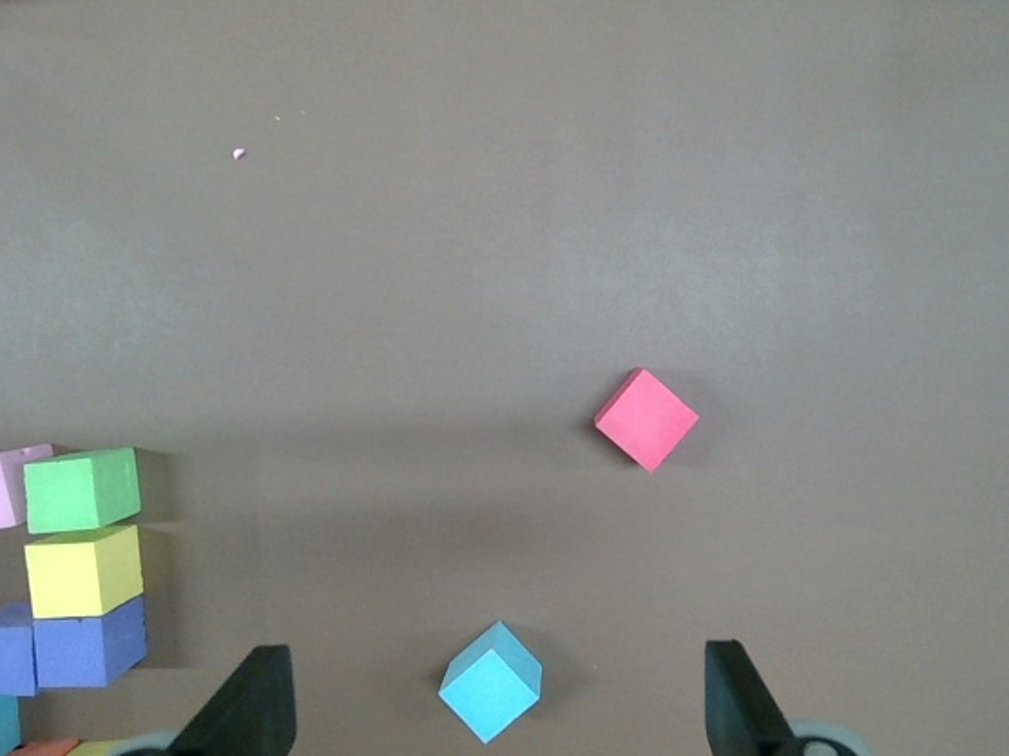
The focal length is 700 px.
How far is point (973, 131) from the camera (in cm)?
58.8
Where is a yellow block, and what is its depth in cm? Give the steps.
Position in the image: (82, 573)
Edge pixels: (80, 532), (90, 615)
Apparent span = sqrt((90 - 80)^2 + (615 - 532)^2) = 84 px
Physical span: about 6.9 cm
Depth = focal length * physical span / apparent span = 700 * 6.9 / 84 = 57.5 cm
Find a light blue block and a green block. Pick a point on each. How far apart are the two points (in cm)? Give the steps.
Light blue block: pixel (493, 678), depth: about 57.2 cm
Green block: pixel (78, 492), depth: about 56.3 cm
Difference in the image plane: about 36.9 cm
Depth difference = 57.2 - 56.3 = 0.9 cm
Total distance = sqrt(difference in the image plane^2 + depth difference^2) = sqrt(36.9^2 + 0.9^2) = 36.9 cm
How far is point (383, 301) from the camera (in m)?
0.614
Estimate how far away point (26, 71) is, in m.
0.609
